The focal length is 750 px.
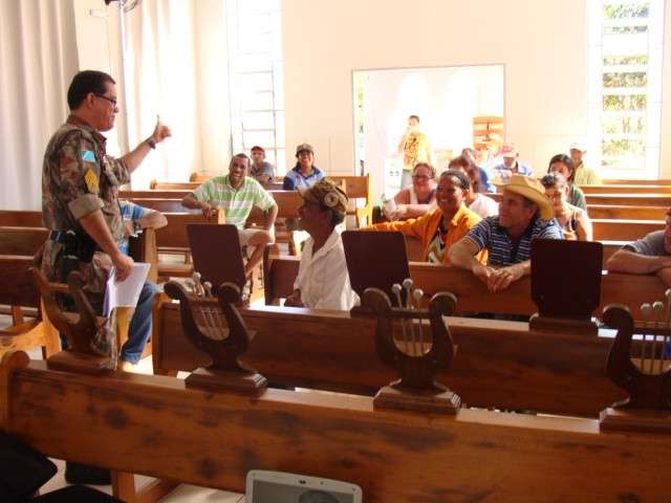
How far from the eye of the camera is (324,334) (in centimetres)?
232

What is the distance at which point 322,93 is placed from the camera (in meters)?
11.5

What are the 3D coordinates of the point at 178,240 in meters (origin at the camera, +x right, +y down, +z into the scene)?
(-1.05, -0.07, 5.04)

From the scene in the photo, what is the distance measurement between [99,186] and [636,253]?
2.06 metres

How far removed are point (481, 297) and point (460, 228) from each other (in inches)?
26.8

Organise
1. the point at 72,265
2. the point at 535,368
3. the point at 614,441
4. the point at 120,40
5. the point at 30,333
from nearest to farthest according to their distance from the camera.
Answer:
the point at 614,441, the point at 535,368, the point at 72,265, the point at 30,333, the point at 120,40

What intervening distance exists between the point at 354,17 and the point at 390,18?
0.54 m

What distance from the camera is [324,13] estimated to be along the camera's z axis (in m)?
11.3

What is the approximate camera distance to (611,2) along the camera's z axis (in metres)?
10.5

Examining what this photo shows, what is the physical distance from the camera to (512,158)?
371 inches

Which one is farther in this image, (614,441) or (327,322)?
(327,322)

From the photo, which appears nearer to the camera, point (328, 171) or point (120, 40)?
point (120, 40)

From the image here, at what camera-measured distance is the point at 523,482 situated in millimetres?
1263

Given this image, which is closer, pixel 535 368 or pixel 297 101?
pixel 535 368

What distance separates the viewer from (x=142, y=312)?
127 inches

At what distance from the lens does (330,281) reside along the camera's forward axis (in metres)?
3.03

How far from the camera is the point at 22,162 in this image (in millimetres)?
8109

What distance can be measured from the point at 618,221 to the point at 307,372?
8.83 feet

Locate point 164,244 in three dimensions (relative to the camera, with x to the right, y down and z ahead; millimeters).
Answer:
(-1155, -46, 5070)

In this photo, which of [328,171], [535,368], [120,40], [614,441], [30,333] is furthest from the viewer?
[328,171]

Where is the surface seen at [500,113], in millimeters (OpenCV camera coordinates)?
(2337, -1951, 10648)

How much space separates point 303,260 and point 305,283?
0.11 metres

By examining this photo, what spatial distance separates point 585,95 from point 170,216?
7.32 meters
